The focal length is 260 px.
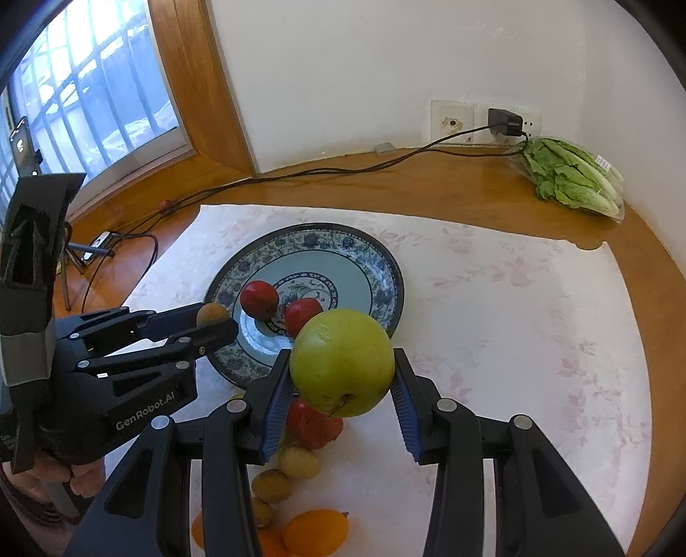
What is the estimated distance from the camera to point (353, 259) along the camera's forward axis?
24.4 centimetres

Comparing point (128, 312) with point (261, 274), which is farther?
point (261, 274)

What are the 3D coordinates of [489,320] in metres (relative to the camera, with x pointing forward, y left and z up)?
(0.191, -0.116, -0.027)

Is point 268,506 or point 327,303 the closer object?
point 268,506

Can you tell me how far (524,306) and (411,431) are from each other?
0.592 feet

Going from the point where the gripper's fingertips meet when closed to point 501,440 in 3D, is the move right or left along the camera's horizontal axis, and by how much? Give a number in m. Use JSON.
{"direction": "right", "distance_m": 0.047}

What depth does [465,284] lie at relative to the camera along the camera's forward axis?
0.715 ft

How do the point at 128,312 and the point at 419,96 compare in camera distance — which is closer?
the point at 128,312

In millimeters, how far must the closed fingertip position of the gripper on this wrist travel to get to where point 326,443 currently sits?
59

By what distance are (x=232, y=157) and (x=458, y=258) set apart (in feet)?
1.320

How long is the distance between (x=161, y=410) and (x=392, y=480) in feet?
0.443

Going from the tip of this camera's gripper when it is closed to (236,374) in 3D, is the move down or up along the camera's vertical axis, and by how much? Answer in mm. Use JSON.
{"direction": "down", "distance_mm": 27}

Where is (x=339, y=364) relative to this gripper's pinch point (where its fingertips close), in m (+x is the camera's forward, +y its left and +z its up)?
(-0.039, 0.003, 0.009)

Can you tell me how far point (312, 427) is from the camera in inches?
5.38

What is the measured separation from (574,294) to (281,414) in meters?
0.268

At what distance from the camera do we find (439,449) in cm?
6.3

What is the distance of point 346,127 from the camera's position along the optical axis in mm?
402

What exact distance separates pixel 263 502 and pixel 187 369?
0.321 ft

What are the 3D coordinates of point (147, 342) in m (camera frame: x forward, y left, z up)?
(0.217, 0.209, -0.058)

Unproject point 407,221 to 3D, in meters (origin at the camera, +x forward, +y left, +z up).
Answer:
(0.286, -0.068, 0.074)

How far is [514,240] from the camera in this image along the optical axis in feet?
0.796

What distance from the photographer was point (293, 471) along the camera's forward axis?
0.127 metres

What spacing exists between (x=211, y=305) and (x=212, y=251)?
15.5 cm

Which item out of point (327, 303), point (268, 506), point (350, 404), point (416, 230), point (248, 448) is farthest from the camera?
point (416, 230)

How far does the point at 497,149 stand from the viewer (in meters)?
0.411

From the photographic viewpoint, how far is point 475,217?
0.939ft

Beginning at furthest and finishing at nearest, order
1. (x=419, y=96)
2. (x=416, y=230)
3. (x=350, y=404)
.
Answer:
1. (x=419, y=96)
2. (x=416, y=230)
3. (x=350, y=404)
